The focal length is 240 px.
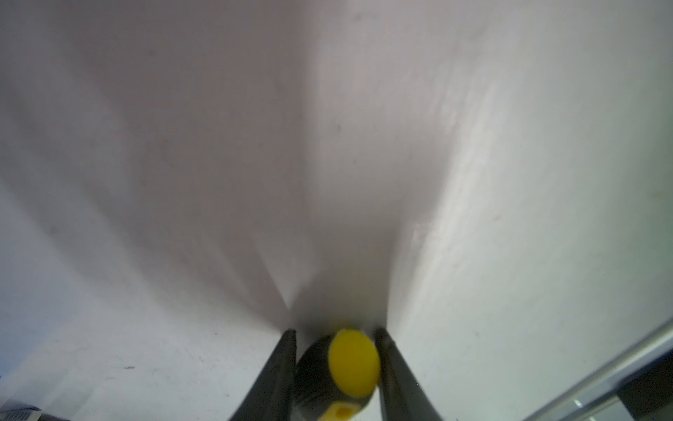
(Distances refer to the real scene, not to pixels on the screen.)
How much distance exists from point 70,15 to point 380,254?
0.272 feet

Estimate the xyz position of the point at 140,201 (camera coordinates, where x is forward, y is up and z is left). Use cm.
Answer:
(6.7, 0.1, 5.5)

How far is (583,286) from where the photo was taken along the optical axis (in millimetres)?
70

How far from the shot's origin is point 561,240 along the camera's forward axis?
62mm

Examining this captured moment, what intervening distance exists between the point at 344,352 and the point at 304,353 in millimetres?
17

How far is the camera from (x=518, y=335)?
87 mm

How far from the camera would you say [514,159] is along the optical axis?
0.05 metres

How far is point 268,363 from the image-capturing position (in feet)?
0.24

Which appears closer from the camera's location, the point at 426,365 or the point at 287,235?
the point at 287,235

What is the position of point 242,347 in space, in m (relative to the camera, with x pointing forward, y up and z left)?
(0.111, -0.061, 0.044)

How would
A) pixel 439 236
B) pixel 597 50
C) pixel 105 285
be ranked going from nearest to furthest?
pixel 597 50 < pixel 439 236 < pixel 105 285

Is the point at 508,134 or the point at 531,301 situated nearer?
the point at 508,134

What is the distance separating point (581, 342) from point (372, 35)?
0.396 ft

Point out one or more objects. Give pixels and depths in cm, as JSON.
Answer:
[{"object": "yellow-capped handle", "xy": [349, 367], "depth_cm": 7.5}]

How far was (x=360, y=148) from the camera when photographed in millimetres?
53

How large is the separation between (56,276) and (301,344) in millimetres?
100

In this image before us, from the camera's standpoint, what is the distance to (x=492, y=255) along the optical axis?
0.07m

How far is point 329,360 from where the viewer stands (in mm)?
75
